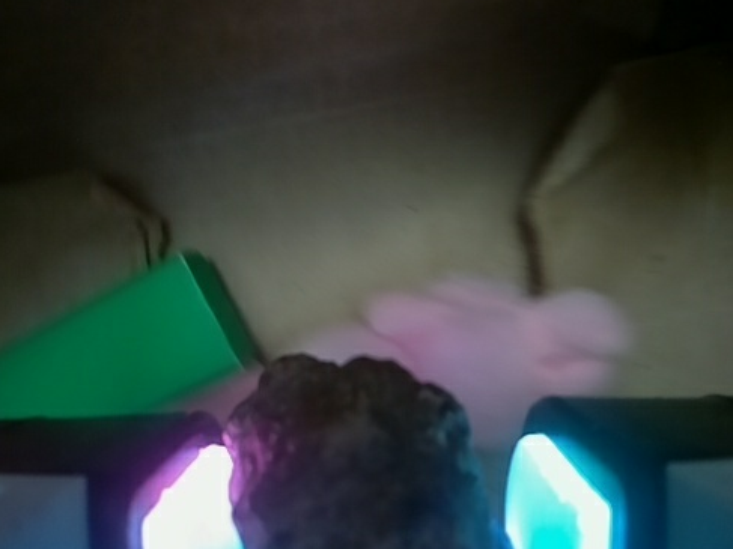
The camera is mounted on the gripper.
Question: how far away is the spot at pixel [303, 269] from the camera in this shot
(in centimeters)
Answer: Roughly 15.2 centimeters.

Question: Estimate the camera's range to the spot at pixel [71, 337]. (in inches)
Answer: I'd say 4.9 inches.

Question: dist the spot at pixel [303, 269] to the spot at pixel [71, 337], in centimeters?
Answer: roughly 6.6 centimeters

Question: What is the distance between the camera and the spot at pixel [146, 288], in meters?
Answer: The camera is 0.127 meters from the spot at pixel [146, 288].

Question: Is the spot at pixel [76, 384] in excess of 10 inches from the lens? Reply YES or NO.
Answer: NO.

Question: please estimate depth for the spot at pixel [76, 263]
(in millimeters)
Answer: It's about 143 millimeters away.

